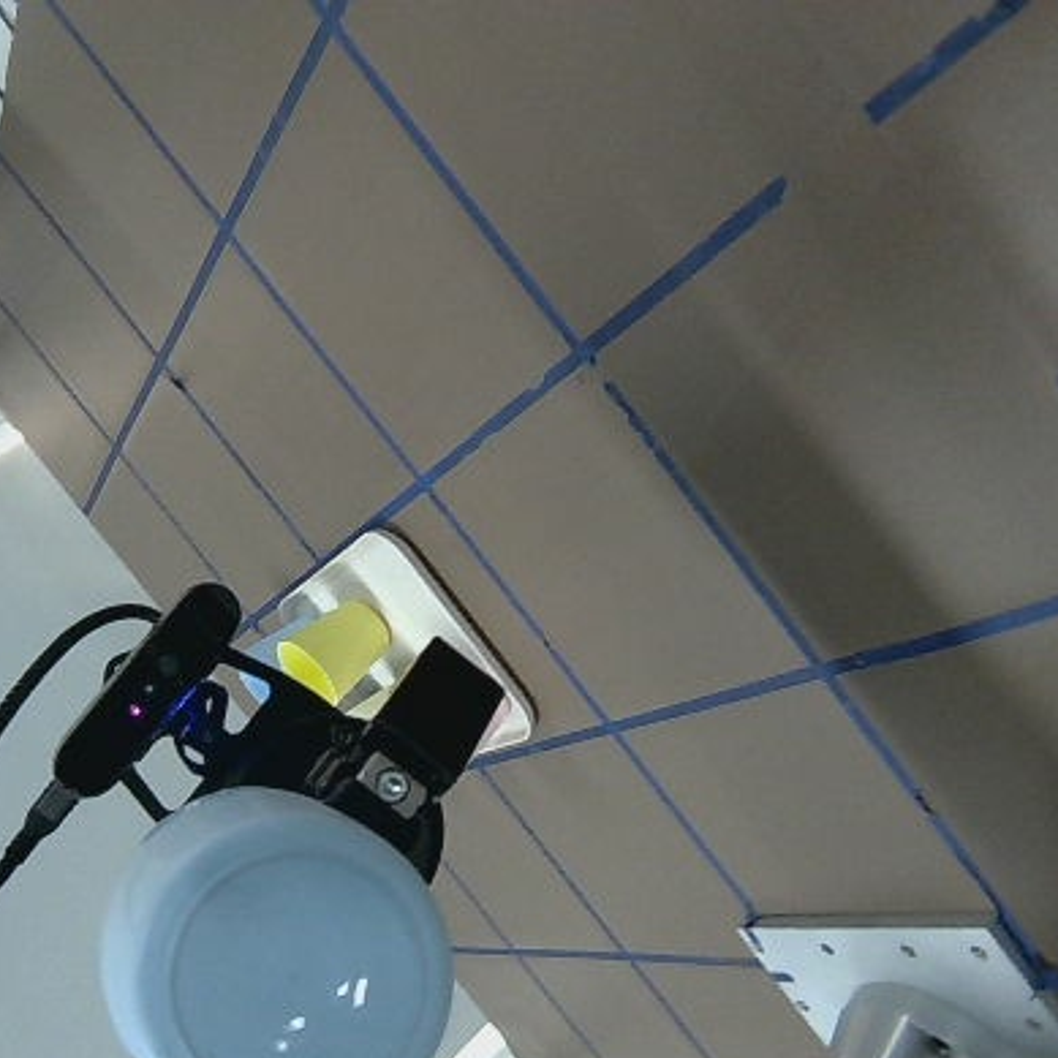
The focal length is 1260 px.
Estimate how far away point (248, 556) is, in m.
1.300
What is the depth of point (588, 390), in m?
0.759
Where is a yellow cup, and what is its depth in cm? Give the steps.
Pixel: (330, 654)
Edges: (311, 624), (365, 673)
Size in pixels = sqrt((365 - 311)**2 + (673 - 624)**2) = 73 px
Actual size ~ 6.7 cm
Depth = focal length * actual size / size in pixels = 1260 * 6.7 / 73 = 115.6 cm
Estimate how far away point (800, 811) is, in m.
0.866
